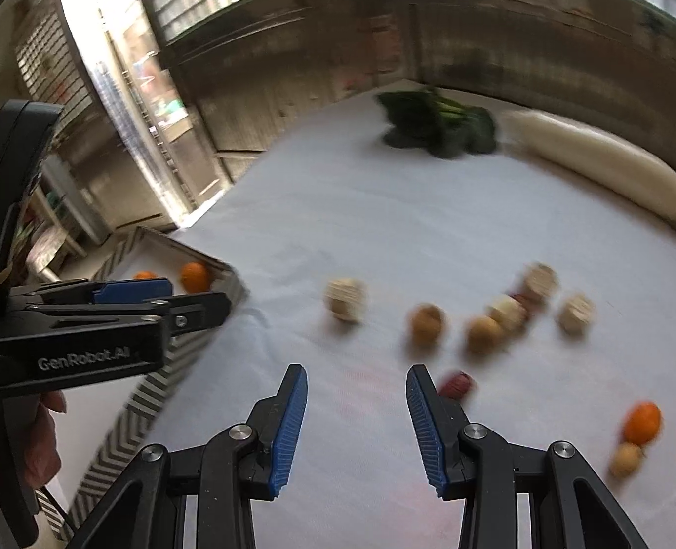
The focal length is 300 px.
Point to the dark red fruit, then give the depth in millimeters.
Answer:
[457,386], 162 millimeters

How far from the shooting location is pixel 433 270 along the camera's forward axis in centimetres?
24.1

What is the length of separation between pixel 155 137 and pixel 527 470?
2091mm

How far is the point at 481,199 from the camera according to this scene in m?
0.283

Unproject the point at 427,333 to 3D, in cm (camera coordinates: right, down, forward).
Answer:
(5.7, 3.7, 18.7)

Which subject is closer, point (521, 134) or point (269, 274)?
point (269, 274)

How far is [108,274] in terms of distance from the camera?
0.325 meters

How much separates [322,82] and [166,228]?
1.762m

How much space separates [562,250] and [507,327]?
4.68 inches

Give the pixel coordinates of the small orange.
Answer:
(642, 423)

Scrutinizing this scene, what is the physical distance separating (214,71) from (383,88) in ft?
1.937

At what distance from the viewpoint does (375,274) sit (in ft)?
0.823

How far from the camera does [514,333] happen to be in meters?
0.189

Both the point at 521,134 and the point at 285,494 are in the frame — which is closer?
the point at 285,494

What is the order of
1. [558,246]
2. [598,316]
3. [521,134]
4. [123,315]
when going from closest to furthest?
[123,315] → [598,316] → [558,246] → [521,134]

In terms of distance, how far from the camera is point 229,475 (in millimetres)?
57

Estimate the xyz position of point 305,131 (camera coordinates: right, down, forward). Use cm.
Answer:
(-5.8, -24.9, 48.5)

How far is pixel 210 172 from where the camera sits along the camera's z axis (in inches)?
77.85

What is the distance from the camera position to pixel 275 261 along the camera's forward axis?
28.8cm
